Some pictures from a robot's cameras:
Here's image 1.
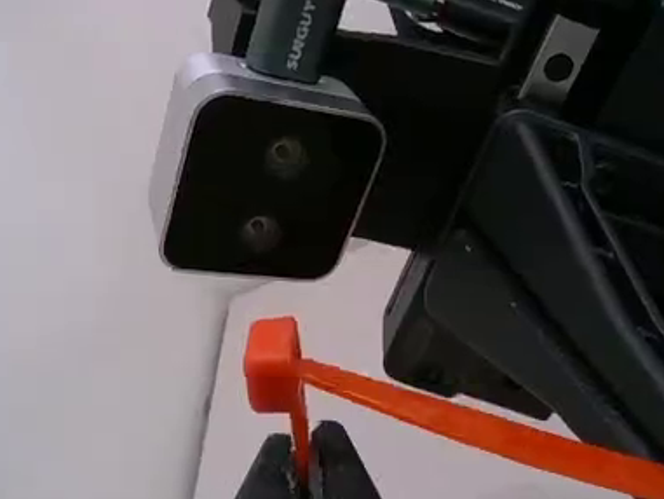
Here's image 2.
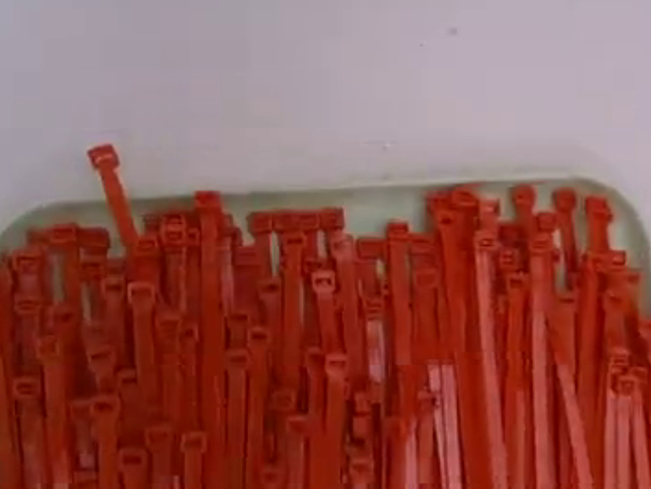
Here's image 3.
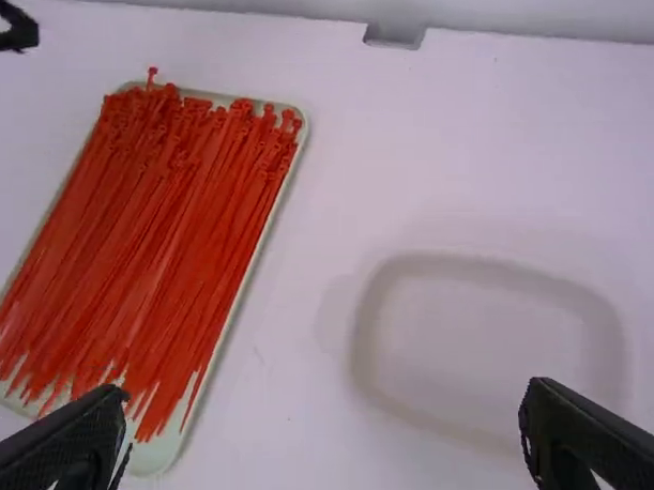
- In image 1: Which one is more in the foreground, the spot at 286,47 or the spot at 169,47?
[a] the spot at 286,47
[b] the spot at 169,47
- [a]
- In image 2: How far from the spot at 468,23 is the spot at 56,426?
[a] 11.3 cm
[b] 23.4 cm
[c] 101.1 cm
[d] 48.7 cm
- [b]
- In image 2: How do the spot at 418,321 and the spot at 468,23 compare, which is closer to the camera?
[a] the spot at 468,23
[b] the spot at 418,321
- [b]
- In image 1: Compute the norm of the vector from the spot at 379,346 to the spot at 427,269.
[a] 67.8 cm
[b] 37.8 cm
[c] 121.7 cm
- [a]
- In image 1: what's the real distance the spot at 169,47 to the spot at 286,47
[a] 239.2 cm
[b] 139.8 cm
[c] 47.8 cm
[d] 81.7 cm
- [d]
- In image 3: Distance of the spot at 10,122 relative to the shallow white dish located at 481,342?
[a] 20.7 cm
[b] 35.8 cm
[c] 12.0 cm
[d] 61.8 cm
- [d]
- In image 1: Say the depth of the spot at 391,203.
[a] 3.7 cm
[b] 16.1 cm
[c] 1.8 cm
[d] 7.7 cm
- [b]
